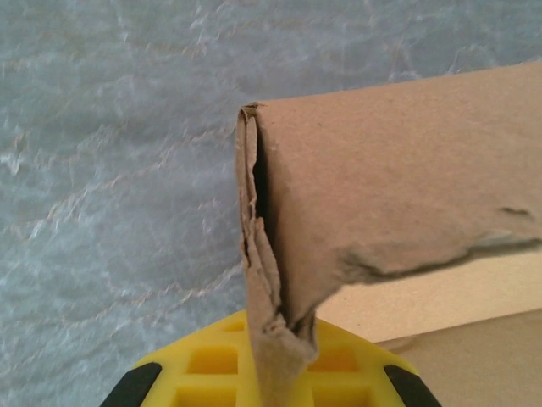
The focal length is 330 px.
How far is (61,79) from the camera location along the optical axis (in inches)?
6.37

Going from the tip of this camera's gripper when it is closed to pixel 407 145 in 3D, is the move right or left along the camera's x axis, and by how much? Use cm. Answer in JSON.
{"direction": "right", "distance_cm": 3.3}

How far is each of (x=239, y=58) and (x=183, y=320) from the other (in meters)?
0.142

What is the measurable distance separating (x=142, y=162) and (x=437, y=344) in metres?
0.186

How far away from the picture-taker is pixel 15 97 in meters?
0.158

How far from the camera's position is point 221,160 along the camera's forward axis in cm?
17.7

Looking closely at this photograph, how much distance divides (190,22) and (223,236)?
4.52 inches

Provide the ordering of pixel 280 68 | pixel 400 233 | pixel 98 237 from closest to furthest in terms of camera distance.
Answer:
pixel 400 233
pixel 98 237
pixel 280 68

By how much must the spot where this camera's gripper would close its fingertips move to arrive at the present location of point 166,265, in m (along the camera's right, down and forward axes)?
(-0.053, -0.003, 0.077)

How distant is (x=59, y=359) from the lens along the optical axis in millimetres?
160

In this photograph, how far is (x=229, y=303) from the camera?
0.581 feet

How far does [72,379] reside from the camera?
0.161 meters

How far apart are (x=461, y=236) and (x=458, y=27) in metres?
0.210

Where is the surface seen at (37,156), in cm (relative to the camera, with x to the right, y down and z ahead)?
(-11.1, -2.3, 15.9)

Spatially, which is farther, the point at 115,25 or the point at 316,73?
the point at 316,73

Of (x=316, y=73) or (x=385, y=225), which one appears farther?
(x=316, y=73)

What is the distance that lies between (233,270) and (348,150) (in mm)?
115

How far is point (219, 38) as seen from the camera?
0.178 m

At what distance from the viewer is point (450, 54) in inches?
8.19

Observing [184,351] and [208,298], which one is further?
[208,298]

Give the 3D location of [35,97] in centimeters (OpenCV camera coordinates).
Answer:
(-11.2, -5.1, 15.9)

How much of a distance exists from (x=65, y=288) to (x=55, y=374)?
4.1cm

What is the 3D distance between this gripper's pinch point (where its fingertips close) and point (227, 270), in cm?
8.7

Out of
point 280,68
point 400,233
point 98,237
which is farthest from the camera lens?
point 280,68

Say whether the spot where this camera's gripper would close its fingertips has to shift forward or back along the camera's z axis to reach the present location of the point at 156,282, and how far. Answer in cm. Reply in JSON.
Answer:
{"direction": "forward", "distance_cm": 7.6}

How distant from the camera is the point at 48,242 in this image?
160 mm

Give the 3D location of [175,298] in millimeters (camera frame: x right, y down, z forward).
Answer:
(-47, 48, 172)
